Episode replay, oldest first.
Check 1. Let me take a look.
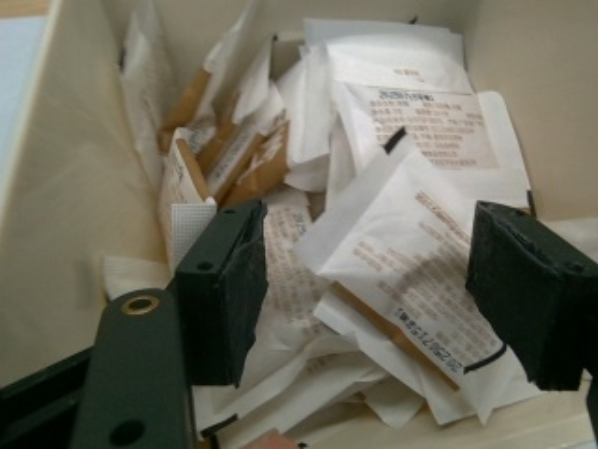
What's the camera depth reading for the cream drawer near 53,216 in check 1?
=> 8.3 centimeters.
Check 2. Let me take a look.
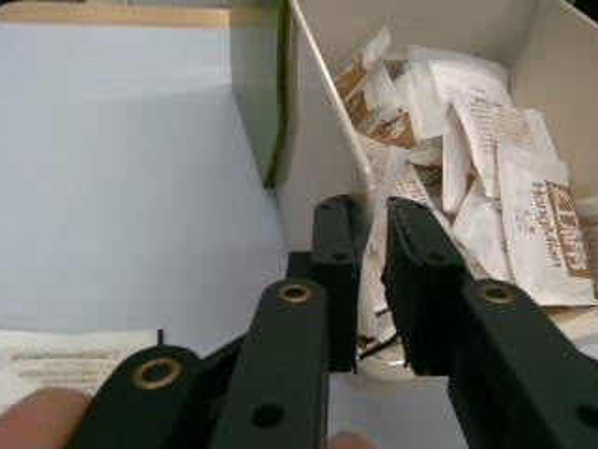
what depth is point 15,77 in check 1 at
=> 27.4 centimeters.
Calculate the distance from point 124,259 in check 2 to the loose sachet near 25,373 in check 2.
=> 6.3 centimeters.
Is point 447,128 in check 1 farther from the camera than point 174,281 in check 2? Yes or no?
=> No.
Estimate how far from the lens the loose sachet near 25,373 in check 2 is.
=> 15.4 centimeters.
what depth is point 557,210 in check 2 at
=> 16.4 centimeters.
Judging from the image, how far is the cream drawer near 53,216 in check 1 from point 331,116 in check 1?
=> 7.5 centimeters.
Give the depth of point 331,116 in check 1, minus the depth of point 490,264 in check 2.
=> -2.4 centimeters.
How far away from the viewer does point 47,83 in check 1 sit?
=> 8.8 centimeters.
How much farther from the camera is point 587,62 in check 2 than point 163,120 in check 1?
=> 2.5 centimeters.
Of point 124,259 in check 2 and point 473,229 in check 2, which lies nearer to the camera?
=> Point 473,229 in check 2.
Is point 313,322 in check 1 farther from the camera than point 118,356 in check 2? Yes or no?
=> No.
